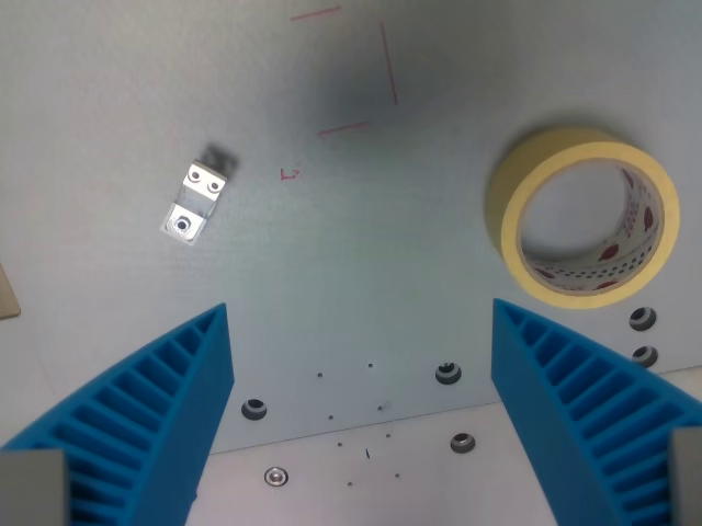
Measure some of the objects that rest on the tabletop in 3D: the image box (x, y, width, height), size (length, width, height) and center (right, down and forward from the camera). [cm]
- yellow masking tape roll: [486, 127, 194, 182], [10.1, 9.6, 4.8], [13.2, -2.9, 39.4] cm

